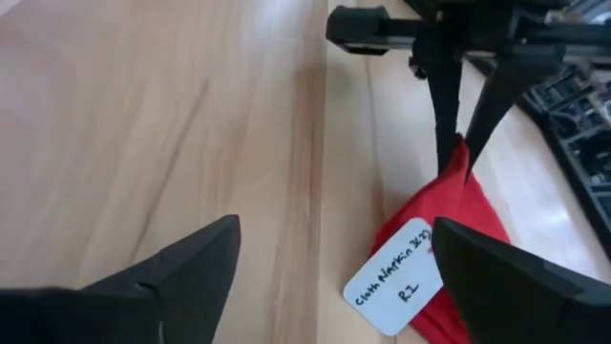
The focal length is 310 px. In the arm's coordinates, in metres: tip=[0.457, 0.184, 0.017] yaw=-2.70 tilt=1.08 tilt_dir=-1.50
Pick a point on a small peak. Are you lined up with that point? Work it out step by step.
Small peak: pixel (458, 163)
Spot straight below the gripper: (293, 249)
Gap right in the picture ≈ 0.089 m
Gap up in the picture ≈ 0.060 m
Picture right, in the arm's axes = (cos(yaw), sin(yaw)) = (cos(-2.70), sin(-2.70)) = (-0.904, -0.427)
Picture up, in the arm's axes = (-sin(yaw), cos(yaw)) = (0.427, -0.904)
Move = gap right * picture right + gap up * picture up = 0.089 * (-0.904, -0.427) + 0.060 * (0.427, -0.904) = (-0.055, -0.092) m
New position = tip + move = (0.457, 0.184) + (-0.055, -0.092) = (0.402, 0.092) m
Distance to move = sqrt((-0.055)^2 + (-0.092)^2) = 0.107 m
Lined up (within 0.02 m)? 0.107 >= 0.02, so no
